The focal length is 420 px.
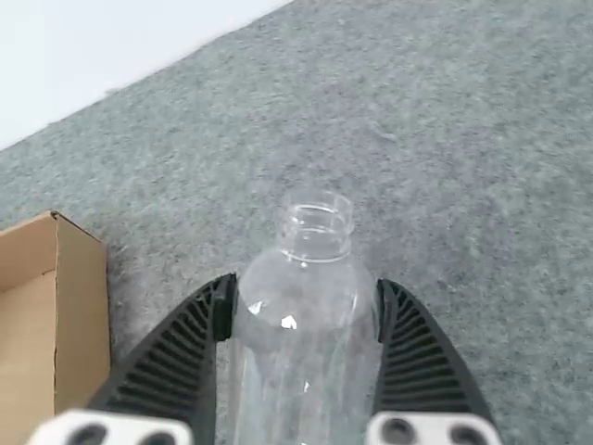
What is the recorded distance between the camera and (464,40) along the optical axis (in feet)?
1.069

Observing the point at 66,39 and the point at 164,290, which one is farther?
the point at 66,39

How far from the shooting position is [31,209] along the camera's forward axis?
1.239 ft

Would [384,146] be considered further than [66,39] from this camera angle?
No

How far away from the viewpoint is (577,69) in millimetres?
283

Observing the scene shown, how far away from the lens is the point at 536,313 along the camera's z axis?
216 mm

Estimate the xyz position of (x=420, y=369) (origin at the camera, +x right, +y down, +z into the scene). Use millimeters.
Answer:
(26, 33, 94)

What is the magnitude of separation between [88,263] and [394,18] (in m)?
0.314

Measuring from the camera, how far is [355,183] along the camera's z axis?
0.944ft

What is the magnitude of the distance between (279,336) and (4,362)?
266 mm

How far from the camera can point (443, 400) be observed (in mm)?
84

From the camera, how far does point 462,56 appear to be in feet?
1.045

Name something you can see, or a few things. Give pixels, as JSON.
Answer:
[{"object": "uncapped bottle", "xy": [315, 233]}]

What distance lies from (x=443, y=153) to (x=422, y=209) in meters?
0.046

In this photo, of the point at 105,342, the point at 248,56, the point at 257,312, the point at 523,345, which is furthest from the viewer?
the point at 248,56

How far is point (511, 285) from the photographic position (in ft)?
0.742

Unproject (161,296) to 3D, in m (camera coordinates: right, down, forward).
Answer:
(-0.098, 0.050, 0.287)

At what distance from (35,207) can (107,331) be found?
17.4 centimetres
